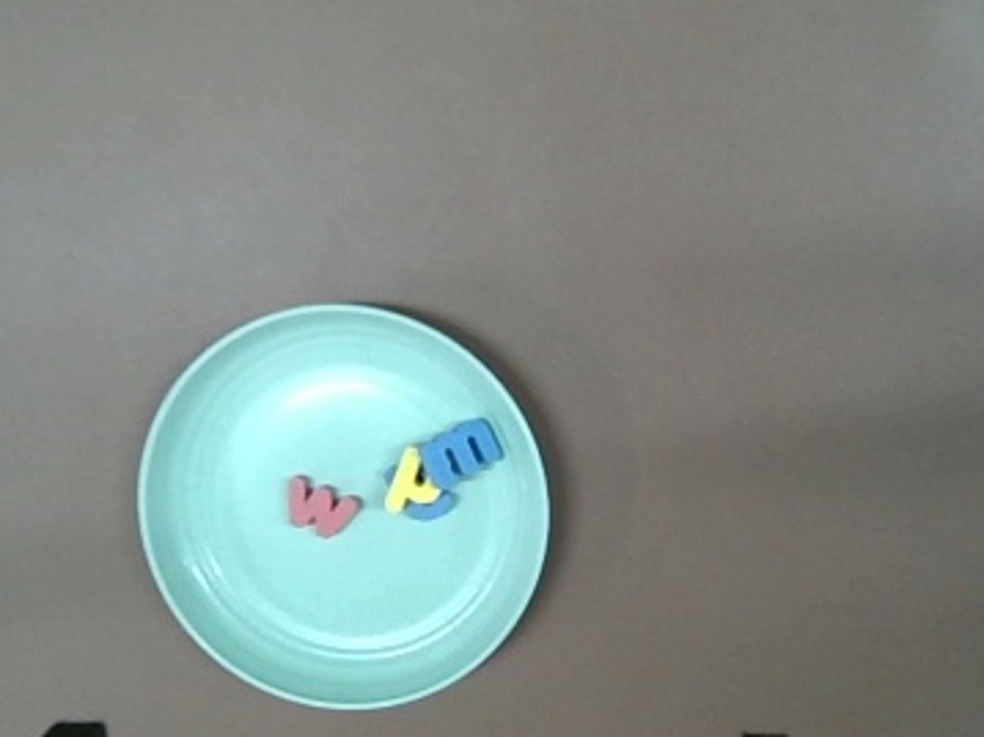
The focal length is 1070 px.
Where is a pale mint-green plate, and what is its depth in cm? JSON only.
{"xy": [364, 617], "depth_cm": 53.7}
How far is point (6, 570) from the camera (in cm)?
55.8
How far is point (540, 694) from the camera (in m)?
0.543
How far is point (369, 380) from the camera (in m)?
0.523
